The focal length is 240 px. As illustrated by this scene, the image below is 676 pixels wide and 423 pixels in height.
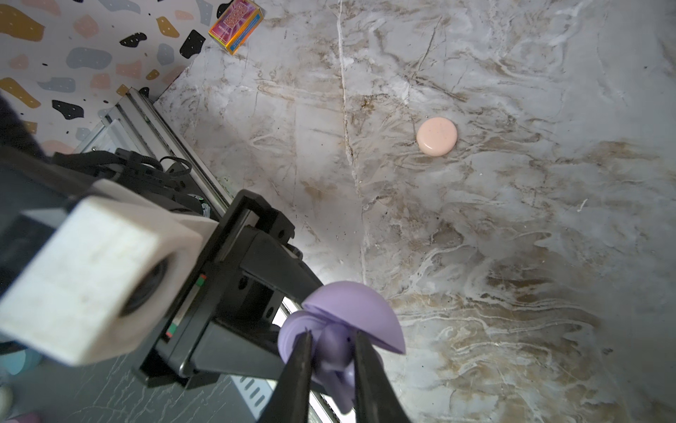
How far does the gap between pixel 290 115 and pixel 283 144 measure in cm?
4.9

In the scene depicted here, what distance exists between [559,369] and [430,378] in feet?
0.435

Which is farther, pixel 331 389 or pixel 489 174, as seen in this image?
pixel 489 174

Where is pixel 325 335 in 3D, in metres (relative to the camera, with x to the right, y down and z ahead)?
(-0.003, 0.047, 0.094)

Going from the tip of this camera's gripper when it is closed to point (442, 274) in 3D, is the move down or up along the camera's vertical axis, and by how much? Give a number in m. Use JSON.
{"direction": "down", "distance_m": 0.025}

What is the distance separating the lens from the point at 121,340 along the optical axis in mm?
62

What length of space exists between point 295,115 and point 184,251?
34.5cm

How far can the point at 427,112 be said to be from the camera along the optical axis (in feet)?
1.106

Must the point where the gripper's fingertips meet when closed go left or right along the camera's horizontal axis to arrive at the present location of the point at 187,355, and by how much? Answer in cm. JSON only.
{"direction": "left", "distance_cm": 6.5}

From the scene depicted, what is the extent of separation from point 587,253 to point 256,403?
0.431 m

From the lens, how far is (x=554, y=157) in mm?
292

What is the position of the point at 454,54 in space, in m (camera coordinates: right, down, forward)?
(0.177, -0.211, 0.345)

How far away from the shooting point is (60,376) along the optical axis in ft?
1.244

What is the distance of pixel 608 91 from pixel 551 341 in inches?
11.49

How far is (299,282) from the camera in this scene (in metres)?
0.120

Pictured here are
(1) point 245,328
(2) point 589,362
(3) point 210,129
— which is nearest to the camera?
(1) point 245,328

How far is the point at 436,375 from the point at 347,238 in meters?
0.182

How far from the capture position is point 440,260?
29.6 cm

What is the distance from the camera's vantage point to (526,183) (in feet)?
0.960

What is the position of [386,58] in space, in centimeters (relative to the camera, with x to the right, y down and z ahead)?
(8.3, -21.8, 36.8)

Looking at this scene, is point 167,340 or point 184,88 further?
point 184,88

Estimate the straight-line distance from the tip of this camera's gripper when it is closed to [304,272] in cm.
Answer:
3.7

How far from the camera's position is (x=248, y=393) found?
312 mm

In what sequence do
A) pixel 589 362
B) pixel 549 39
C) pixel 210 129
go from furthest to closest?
pixel 210 129
pixel 549 39
pixel 589 362

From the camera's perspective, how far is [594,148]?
0.284m

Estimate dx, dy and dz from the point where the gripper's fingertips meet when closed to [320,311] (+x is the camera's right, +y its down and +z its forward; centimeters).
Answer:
(-0.4, -1.2, 0.1)

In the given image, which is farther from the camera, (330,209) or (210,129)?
(210,129)
